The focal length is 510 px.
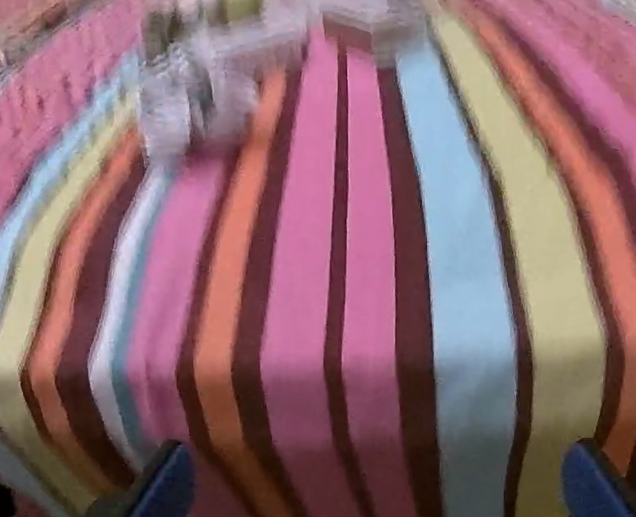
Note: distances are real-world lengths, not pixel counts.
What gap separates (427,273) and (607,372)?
84 millimetres

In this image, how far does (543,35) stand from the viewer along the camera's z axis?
1.236 ft

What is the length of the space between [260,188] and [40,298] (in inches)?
5.25

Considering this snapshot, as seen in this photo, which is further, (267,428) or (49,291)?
(49,291)

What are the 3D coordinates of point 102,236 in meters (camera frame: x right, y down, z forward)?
(-0.119, -0.014, 0.261)

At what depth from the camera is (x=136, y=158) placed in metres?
0.32

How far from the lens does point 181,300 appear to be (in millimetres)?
221

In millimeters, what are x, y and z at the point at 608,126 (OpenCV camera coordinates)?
(168, -83, 258)

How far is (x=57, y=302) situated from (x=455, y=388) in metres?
0.20

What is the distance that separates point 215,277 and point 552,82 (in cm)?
25.4

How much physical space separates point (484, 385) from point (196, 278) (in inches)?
5.23

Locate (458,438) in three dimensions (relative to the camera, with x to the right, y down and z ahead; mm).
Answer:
(55, 72, 187)

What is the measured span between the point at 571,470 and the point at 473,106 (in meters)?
0.24

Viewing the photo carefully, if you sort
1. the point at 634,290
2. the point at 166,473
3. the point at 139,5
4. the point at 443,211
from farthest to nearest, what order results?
the point at 139,5
the point at 443,211
the point at 634,290
the point at 166,473

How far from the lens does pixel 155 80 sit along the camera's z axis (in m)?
0.28

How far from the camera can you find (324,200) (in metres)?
0.24

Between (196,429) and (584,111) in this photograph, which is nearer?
(196,429)

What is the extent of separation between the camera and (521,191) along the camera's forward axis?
0.22 meters

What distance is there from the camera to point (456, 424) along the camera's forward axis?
0.604 feet

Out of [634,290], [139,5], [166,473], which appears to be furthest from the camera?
[139,5]

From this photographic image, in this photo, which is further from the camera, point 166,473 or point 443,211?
point 443,211

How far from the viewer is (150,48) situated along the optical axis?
0.42 meters

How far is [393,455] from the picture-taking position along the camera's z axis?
19.7cm
